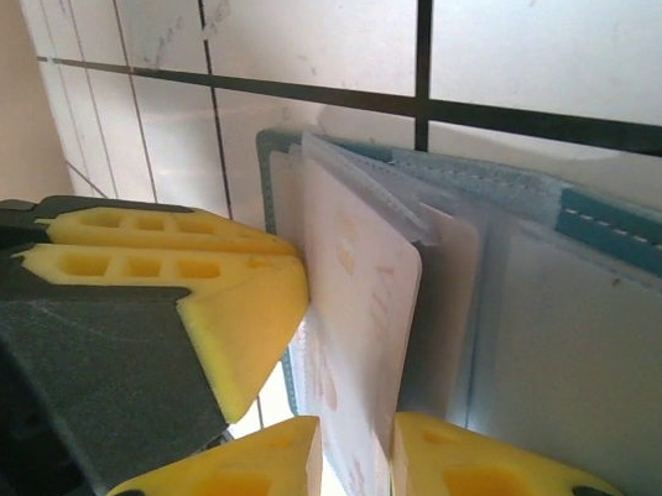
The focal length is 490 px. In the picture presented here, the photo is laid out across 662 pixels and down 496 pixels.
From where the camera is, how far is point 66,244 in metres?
0.119

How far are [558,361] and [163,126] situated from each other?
0.199 m

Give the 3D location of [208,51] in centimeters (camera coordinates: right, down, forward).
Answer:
(-4.1, -6.5, 16.4)

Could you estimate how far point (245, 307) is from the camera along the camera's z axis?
0.110 metres

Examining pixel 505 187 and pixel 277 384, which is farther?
pixel 277 384

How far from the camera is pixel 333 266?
0.110 m

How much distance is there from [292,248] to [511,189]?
2.68 inches

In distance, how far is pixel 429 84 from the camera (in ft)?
0.297

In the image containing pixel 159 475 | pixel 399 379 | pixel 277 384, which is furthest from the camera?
pixel 277 384

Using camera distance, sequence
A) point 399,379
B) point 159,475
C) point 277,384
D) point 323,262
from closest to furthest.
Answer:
point 159,475
point 399,379
point 323,262
point 277,384

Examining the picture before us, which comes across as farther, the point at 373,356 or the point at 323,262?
the point at 323,262

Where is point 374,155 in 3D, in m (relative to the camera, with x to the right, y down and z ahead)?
(0.010, -0.020, 0.108)

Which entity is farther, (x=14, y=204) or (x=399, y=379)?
(x=14, y=204)

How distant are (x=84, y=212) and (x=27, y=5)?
1.345ft

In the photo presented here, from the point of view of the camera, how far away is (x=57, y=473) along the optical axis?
111mm

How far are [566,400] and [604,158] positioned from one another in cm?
4.0

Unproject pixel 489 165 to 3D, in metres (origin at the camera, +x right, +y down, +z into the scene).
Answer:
(0.027, -0.014, 0.084)

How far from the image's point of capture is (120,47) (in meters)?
0.244

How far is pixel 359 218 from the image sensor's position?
93mm

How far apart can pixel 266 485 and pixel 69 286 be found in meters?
0.057

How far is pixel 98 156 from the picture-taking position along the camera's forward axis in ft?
1.204

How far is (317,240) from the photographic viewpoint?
11.9cm
